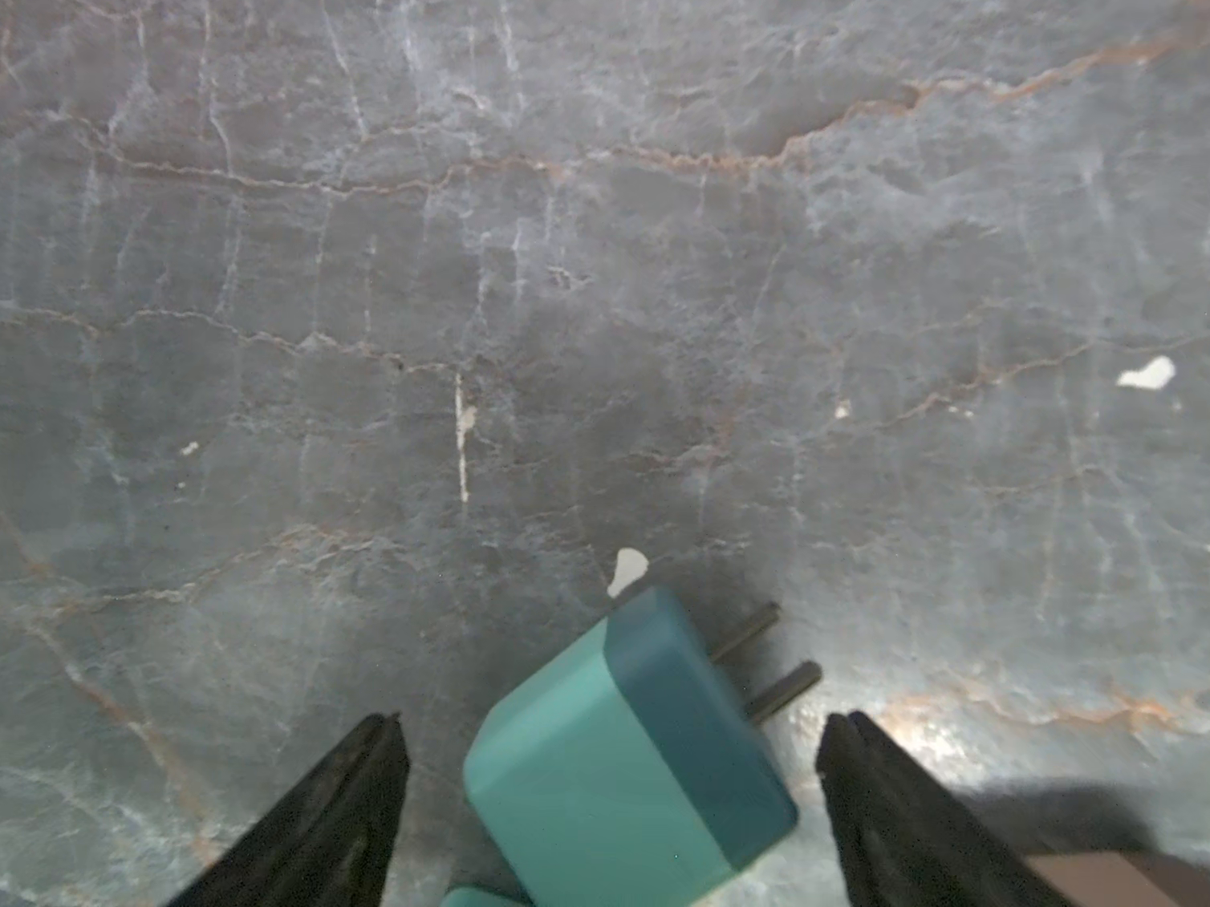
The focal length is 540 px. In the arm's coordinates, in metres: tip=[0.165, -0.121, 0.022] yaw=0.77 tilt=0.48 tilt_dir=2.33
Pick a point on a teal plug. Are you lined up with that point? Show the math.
Teal plug: pixel (598, 795)
Where the gripper would land: (611, 736)
Error right in the image ~ -0.003 m
Error up in the image ~ -0.009 m
Image right, in the arm's axes = (cos(yaw), sin(yaw)) = (cos(0.77), sin(0.77)) = (0.718, 0.696)
Image up, in the arm's axes = (-sin(yaw), cos(yaw)) = (-0.696, 0.718)
Move = error right * image right + error up * image up = -0.003 * (0.718, 0.696) + (-0.009) * (-0.696, 0.718) = (0.004, -0.009) m
New position = tip + move = (0.165, -0.121) + (0.004, -0.009) = (0.169, -0.130) m
Length of the move = sqrt(0.004**2 + (-0.009)**2) = 0.010 m
Lined up (within 0.02 m)? 0.010 < 0.02, so yes
